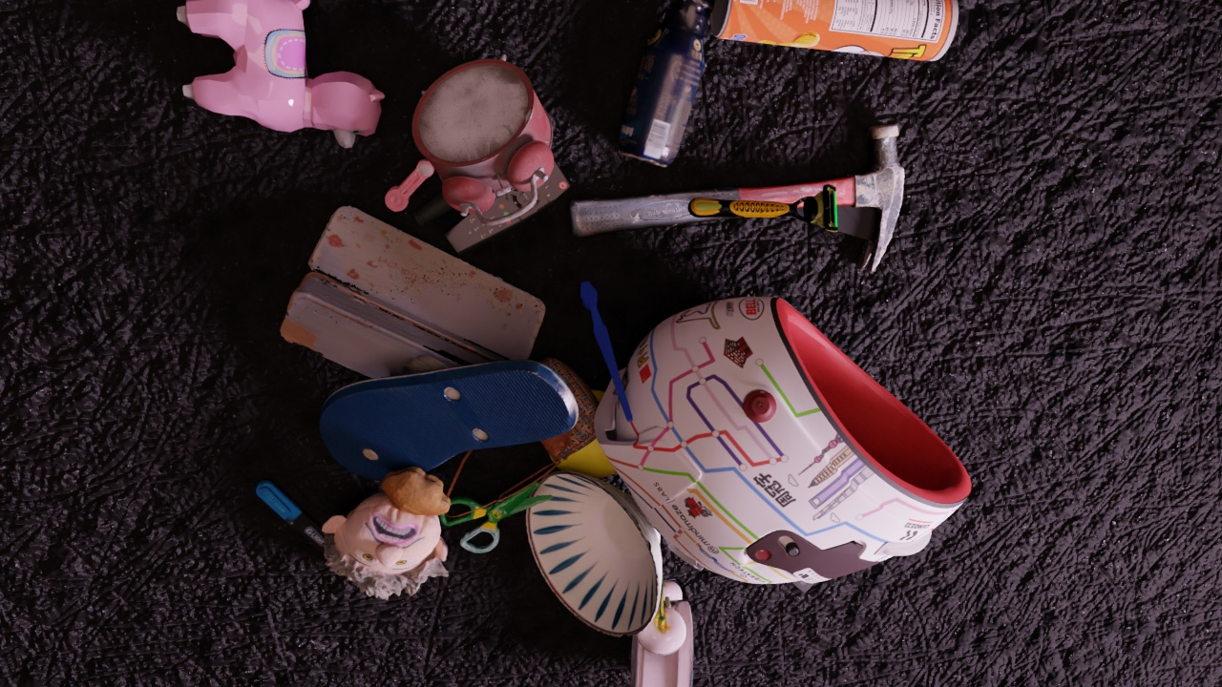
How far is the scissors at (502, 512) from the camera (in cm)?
88.8
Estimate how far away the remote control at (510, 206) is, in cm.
82.1
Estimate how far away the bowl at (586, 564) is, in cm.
88.5
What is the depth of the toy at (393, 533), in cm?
84.2
